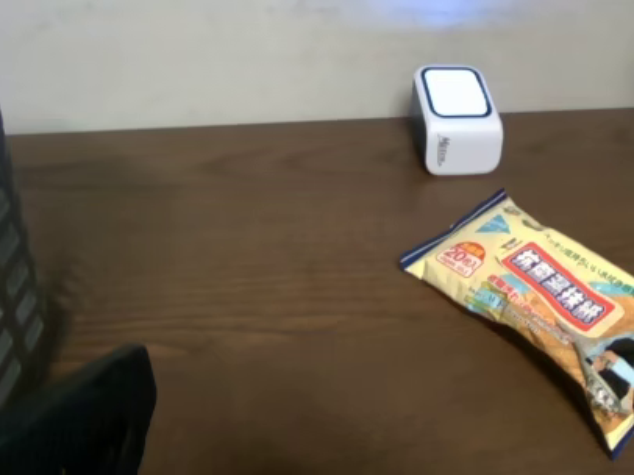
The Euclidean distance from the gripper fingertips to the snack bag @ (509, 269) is 31.3 cm.
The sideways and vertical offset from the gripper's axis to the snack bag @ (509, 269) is 9.1 cm to the right and 15.3 cm down.
